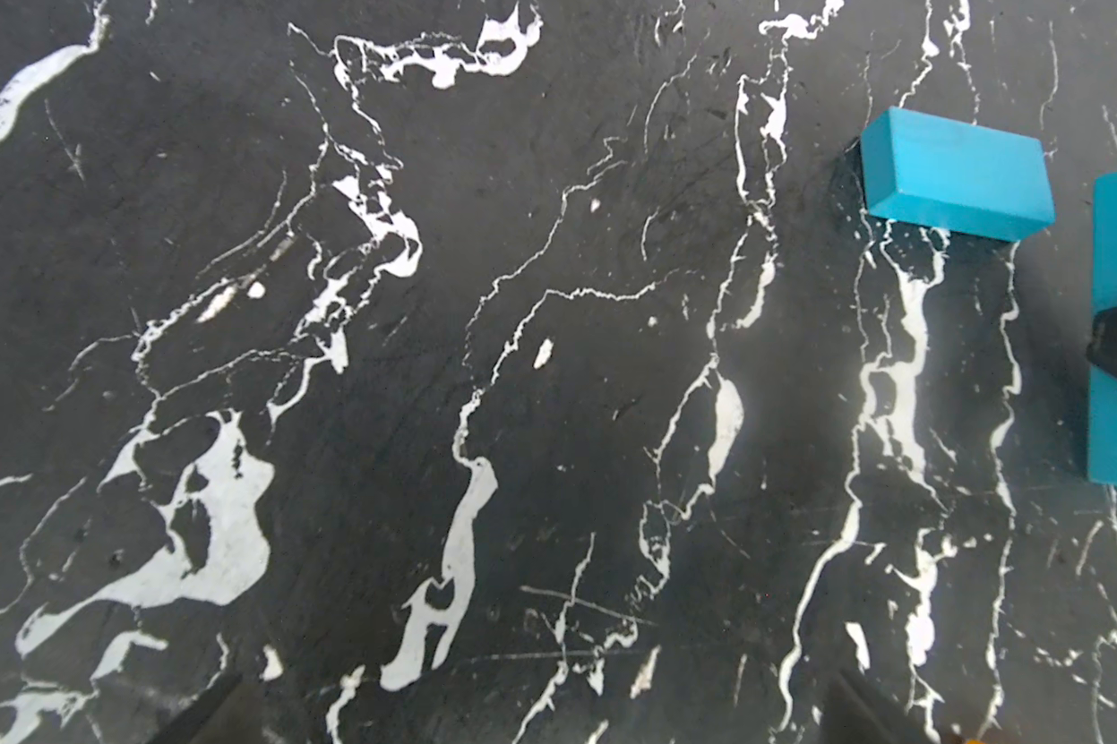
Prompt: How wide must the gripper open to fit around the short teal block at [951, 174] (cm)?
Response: ~3.3 cm

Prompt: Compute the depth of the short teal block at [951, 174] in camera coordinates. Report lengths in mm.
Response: ~192 mm

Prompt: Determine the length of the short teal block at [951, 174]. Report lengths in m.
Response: ~0.064 m

